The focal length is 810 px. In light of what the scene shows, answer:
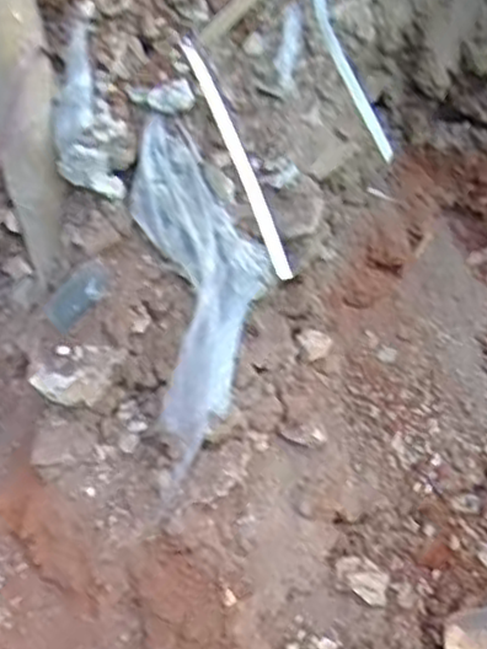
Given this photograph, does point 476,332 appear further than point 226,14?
Yes

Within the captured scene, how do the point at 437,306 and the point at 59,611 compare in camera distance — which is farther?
the point at 437,306

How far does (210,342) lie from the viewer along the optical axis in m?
0.828

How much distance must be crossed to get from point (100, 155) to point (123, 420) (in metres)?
0.290

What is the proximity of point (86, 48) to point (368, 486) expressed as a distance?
60.9 centimetres

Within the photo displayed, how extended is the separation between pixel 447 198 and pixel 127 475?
1.772 ft

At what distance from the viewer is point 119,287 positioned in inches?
32.13

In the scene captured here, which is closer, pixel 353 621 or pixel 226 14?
pixel 226 14

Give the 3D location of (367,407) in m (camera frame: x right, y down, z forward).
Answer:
(0.157, 0.106, 1.031)

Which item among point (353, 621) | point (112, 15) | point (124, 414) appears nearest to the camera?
point (112, 15)

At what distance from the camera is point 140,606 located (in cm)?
90.4

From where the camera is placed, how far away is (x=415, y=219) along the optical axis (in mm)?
1059

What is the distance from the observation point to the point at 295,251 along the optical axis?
871 millimetres

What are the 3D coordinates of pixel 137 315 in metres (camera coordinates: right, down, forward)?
(-0.107, -0.009, 0.828)

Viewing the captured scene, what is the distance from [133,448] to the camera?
34.80 inches

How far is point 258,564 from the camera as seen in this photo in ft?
3.097

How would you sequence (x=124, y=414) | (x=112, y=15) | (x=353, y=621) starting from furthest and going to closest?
(x=353, y=621) → (x=124, y=414) → (x=112, y=15)

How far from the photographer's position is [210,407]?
0.856 m

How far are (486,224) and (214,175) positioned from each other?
43.9cm

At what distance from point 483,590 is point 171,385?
508mm

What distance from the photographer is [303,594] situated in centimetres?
97.8

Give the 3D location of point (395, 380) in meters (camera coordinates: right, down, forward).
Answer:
(0.197, 0.073, 1.047)

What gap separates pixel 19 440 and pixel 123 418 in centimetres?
13.7
